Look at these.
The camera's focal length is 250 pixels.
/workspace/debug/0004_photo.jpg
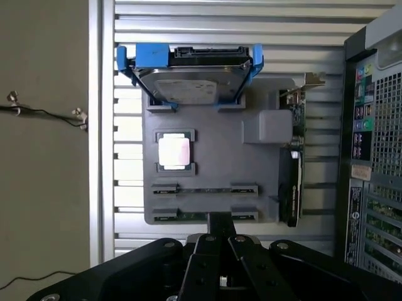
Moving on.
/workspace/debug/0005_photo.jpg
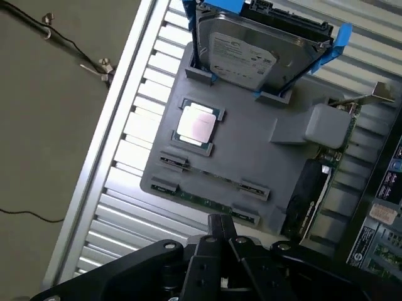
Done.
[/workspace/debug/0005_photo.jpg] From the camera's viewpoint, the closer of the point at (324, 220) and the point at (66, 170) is the point at (324, 220).
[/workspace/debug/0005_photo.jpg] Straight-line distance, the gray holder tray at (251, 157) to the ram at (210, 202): 3.1 inches.
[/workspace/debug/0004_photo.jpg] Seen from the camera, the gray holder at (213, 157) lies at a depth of 13.9 inches.
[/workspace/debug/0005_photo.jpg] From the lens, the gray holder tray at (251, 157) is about 12.7 inches away.
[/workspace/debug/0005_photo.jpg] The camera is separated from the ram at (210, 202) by 12.6 inches.
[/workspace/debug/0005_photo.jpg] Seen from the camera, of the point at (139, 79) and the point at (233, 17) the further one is the point at (139, 79).
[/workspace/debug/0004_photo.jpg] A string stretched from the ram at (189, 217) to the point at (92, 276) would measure 10.5 inches.
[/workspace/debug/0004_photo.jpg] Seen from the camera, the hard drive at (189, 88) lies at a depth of 10.0 inches.
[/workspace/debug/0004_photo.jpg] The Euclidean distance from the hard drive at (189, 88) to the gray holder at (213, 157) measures 5.0 inches.
